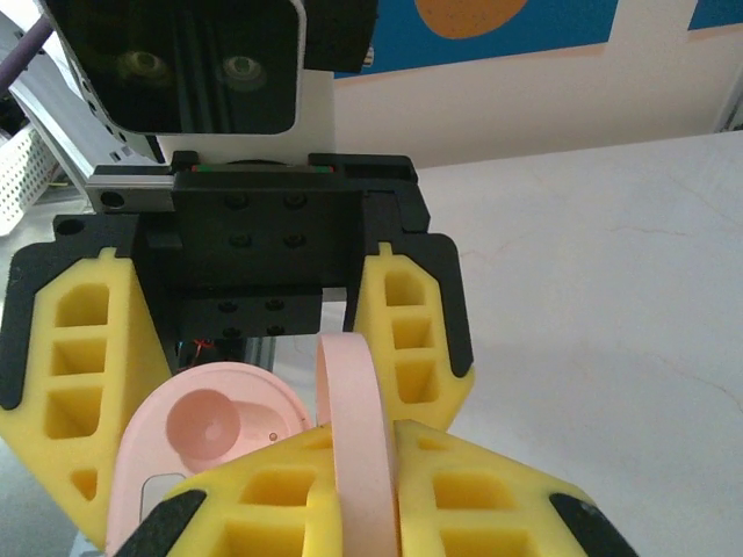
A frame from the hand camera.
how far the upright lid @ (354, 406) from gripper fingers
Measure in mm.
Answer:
29 millimeters
